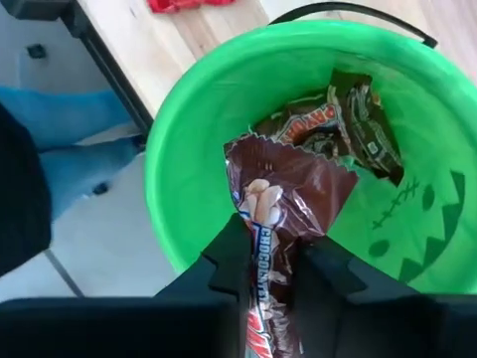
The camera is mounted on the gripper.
Prompt: One statement says the dark brown candy bar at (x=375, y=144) is right of the image centre; another says it is left. Which should be accepted, the second or the first? Format: JSON
Response: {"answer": "the first"}

Prompt: From the camera's view, which way, left or right, would the dark brown candy bar need to slide to meet the gripper? Format: JSON
Response: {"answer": "left"}

Prompt: If the green bucket at (x=431, y=229) gets towed away from the middle of the image, which side goes last, left or right? Format: JSON
Response: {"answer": "left"}

